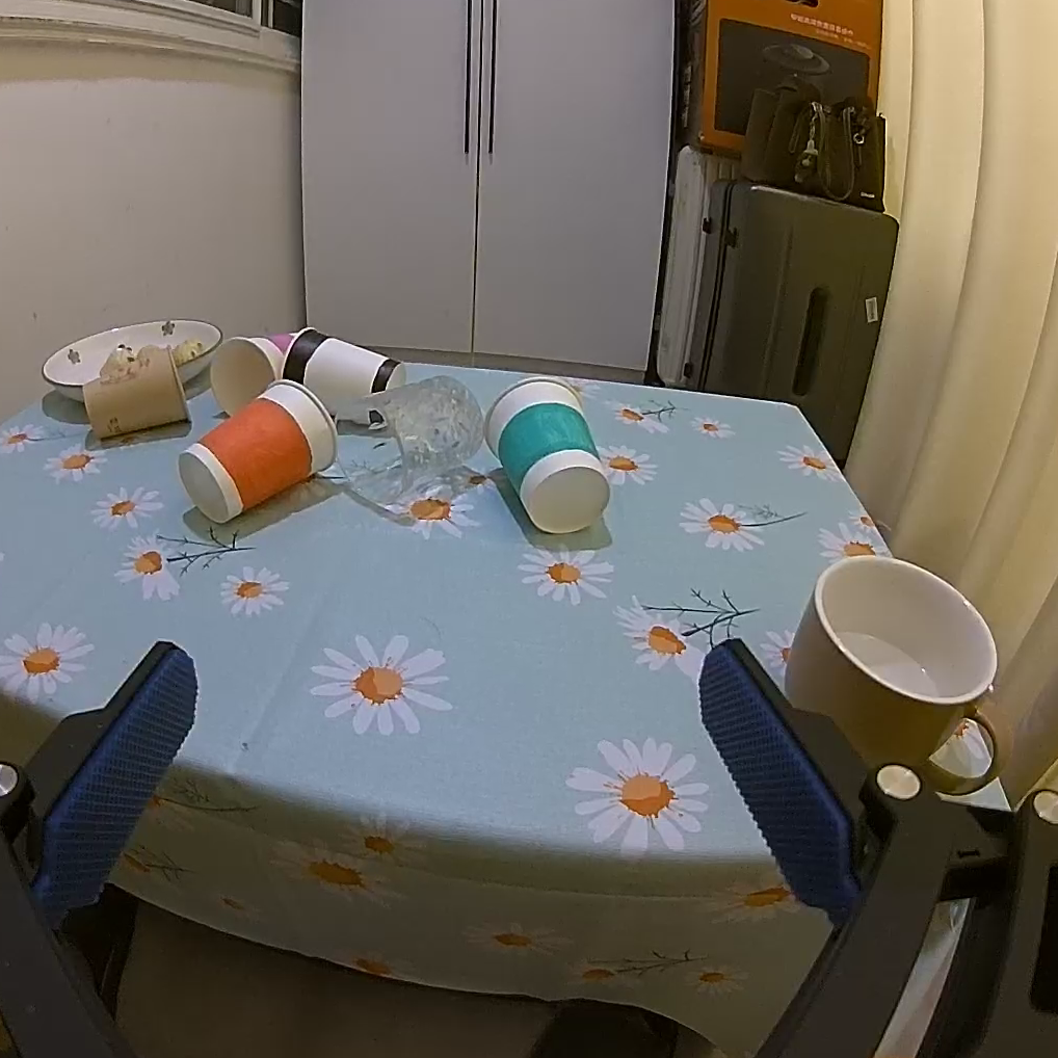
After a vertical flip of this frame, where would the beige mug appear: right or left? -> right
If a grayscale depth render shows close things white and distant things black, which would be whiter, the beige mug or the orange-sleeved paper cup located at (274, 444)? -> the beige mug
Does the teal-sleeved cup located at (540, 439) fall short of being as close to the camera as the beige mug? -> yes
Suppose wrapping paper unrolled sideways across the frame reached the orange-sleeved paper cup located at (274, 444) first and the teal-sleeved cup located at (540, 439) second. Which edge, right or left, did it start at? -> left
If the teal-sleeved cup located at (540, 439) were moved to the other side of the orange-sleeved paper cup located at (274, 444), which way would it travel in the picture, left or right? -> left
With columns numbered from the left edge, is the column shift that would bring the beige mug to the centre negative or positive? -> negative
